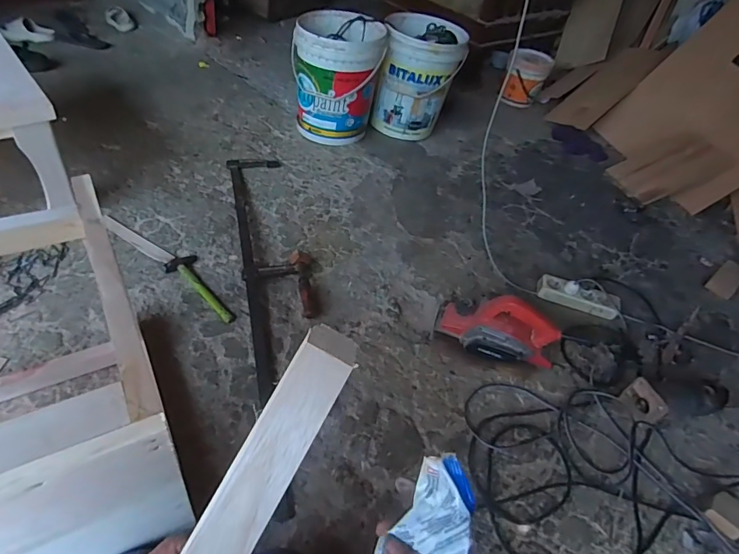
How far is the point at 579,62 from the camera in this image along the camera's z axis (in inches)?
83.22

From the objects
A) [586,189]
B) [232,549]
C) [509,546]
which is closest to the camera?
[232,549]

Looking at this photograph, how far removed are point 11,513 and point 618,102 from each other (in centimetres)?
224.6

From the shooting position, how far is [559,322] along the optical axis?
1235mm

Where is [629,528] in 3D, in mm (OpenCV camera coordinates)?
(474, 463, 890)

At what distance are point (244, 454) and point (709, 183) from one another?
6.151ft

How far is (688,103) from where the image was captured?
1.773 meters

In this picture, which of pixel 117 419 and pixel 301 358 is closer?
pixel 301 358

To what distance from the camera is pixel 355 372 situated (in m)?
1.040

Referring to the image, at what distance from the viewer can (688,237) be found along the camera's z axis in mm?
1577

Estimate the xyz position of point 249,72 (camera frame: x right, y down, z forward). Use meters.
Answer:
(-0.539, -0.911, 1.920)

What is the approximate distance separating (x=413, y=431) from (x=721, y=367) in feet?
2.745

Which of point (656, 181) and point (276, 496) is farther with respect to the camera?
point (656, 181)

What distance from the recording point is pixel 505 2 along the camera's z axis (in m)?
1.856

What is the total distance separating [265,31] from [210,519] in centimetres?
245.9

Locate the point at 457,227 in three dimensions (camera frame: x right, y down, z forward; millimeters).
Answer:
(263, -154, 1400)

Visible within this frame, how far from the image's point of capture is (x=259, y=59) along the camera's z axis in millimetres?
2037

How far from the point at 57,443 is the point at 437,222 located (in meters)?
1.164

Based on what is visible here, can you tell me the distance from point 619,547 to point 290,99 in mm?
1727

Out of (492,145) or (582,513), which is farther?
(492,145)

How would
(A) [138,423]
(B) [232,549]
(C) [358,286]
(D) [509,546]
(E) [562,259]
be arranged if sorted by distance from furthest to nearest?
1. (E) [562,259]
2. (C) [358,286]
3. (D) [509,546]
4. (A) [138,423]
5. (B) [232,549]

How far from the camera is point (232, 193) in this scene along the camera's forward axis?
1348 millimetres

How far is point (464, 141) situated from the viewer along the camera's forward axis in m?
1.789
